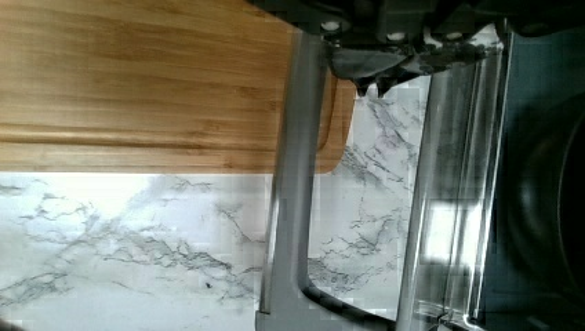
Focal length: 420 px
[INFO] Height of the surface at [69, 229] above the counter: 0.0 cm
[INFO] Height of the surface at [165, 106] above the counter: 2.1 cm
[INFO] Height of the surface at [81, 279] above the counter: 0.0 cm
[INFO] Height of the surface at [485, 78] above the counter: 4.2 cm
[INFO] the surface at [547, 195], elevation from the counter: 9.0 cm
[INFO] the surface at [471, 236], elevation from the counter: 4.5 cm
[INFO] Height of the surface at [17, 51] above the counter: 2.2 cm
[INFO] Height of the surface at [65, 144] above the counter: 2.1 cm
